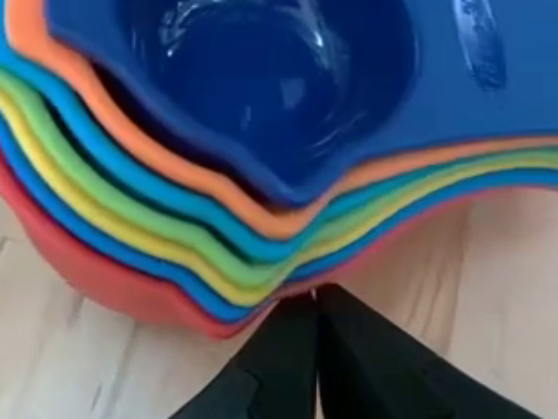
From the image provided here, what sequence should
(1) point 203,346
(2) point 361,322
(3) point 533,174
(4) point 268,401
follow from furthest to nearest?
(1) point 203,346 → (3) point 533,174 → (2) point 361,322 → (4) point 268,401

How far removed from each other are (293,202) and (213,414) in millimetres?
32

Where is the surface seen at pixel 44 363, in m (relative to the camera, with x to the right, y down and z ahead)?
(-0.058, 0.038, 0.143)

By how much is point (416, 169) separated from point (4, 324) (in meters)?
0.111

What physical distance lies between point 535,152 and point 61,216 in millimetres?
79

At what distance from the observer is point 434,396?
0.215 ft

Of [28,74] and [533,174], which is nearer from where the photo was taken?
[28,74]

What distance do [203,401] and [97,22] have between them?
0.051 m

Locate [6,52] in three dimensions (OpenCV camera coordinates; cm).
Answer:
(-3.7, -2.1, 7.9)

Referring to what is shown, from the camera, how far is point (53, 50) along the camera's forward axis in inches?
3.06

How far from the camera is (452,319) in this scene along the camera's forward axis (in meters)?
0.148

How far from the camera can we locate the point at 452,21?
0.330 ft

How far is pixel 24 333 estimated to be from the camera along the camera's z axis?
146mm

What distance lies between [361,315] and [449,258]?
2.77 inches

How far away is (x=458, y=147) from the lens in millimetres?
94

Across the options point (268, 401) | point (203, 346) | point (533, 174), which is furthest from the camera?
point (203, 346)

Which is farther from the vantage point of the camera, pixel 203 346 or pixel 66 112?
pixel 203 346

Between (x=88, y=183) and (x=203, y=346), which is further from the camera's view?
(x=203, y=346)

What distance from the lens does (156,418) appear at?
139mm

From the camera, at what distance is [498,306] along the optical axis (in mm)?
149

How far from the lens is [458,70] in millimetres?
97

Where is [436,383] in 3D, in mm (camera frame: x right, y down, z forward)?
(18, 20, 69)

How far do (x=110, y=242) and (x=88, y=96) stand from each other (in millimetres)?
21
